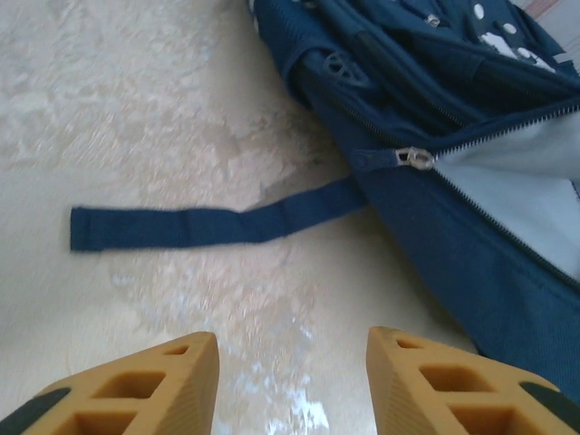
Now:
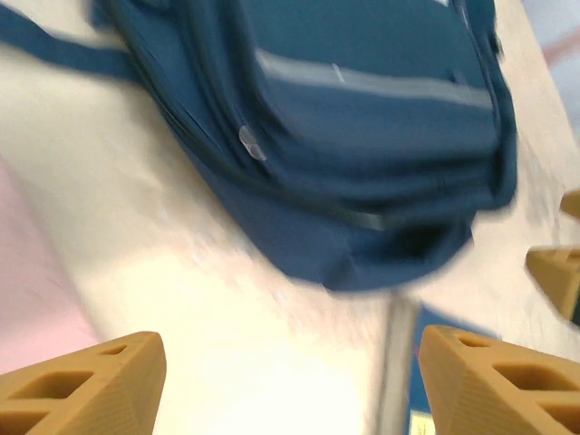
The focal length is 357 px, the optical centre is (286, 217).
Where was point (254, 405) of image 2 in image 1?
out of view
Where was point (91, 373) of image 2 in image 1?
on the gripper
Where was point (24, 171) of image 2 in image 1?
out of view
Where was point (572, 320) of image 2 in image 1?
moved
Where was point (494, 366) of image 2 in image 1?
on the gripper
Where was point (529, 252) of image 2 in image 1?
moved
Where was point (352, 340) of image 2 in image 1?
out of view
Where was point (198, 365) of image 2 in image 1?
out of view
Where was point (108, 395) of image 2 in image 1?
on the gripper
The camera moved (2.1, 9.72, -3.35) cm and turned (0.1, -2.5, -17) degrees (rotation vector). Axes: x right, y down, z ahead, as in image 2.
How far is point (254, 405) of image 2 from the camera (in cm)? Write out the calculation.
Same point in image 1: out of view, so can't triangulate
Estimated depth ≈ 20.8 cm
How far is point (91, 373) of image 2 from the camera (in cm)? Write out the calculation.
Same point in image 1: it moves with the camera, so can't triangulate
Estimated depth ≈ 7.0 cm
